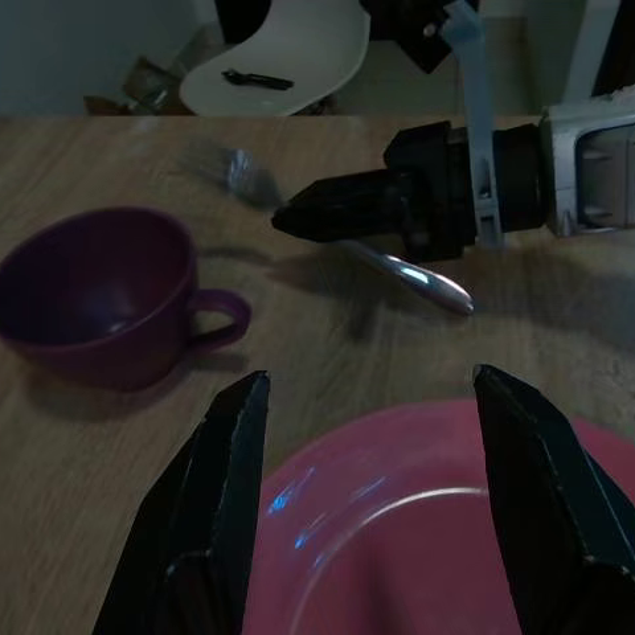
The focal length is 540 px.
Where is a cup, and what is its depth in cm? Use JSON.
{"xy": [97, 298], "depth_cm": 31.4}
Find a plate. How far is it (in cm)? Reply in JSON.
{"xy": [376, 543], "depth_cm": 22.8}
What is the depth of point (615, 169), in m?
0.235
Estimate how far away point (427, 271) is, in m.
0.309
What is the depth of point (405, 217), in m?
0.265
